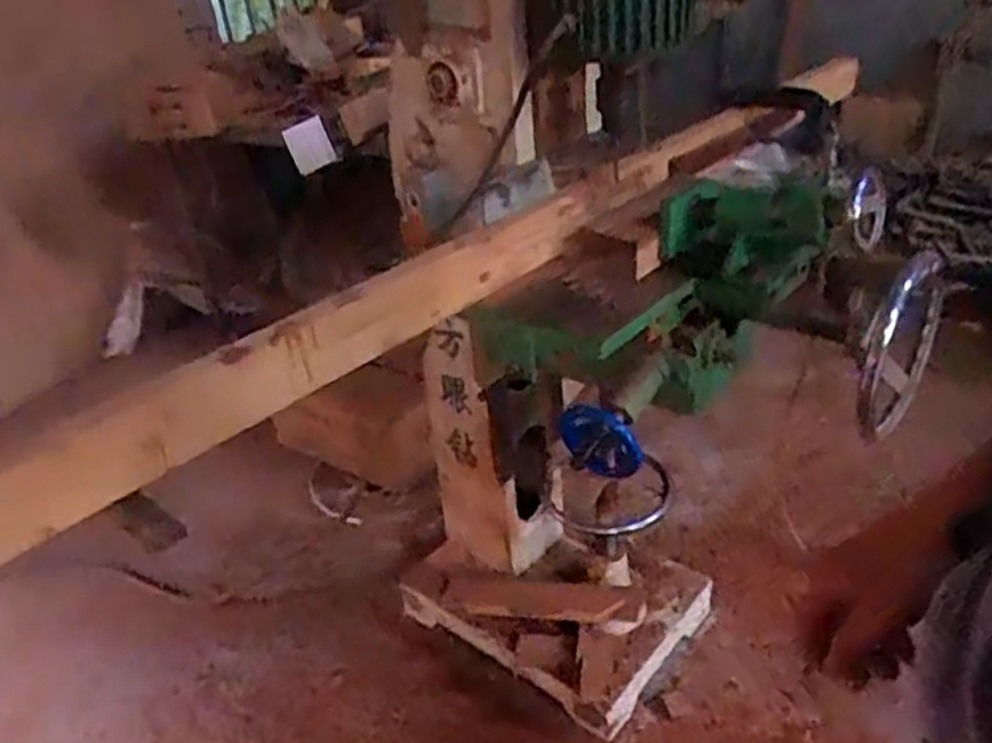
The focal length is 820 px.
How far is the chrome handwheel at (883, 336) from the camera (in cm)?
97.2
